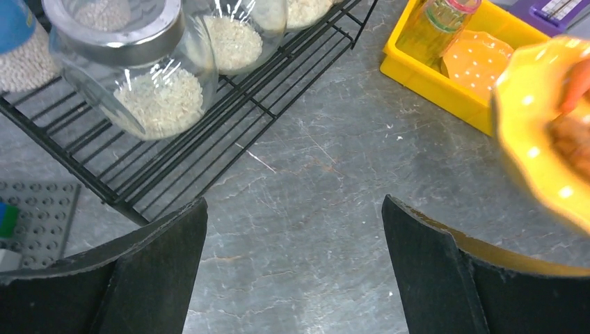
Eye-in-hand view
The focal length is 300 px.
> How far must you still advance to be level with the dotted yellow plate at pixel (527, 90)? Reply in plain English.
Along the gripper's pointing direction, the dotted yellow plate at pixel (527, 90) lies ahead of the fingertips by 5.3 inches.
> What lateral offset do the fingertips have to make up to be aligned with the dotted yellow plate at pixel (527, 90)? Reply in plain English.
For the fingers to line up with the dotted yellow plate at pixel (527, 90), the hand should shift 7.9 inches right.
